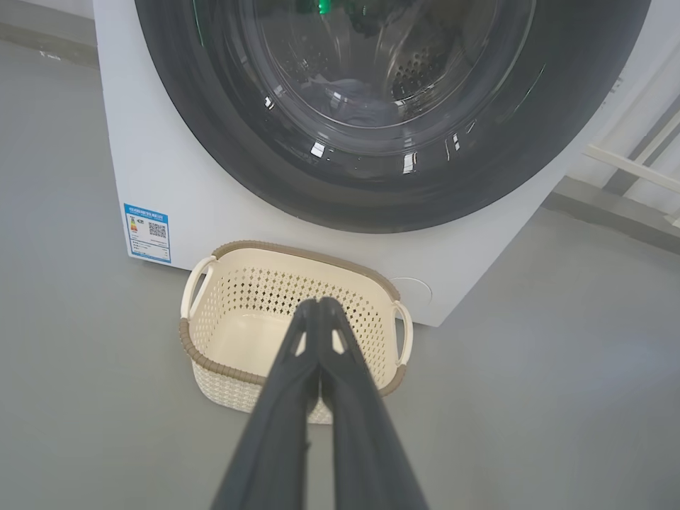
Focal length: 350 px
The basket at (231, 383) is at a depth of 361 mm.
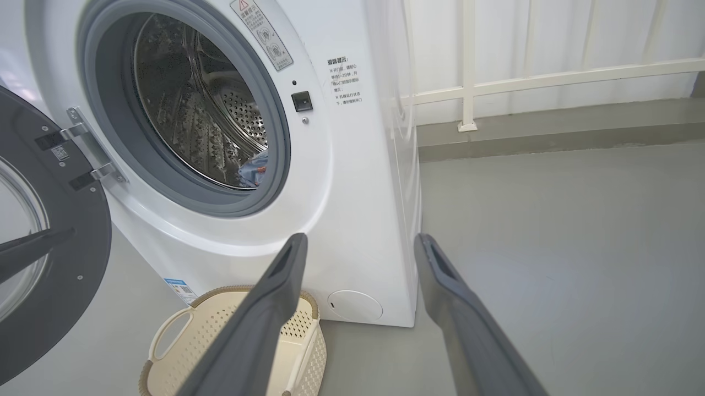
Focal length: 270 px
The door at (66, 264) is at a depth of 375 mm.
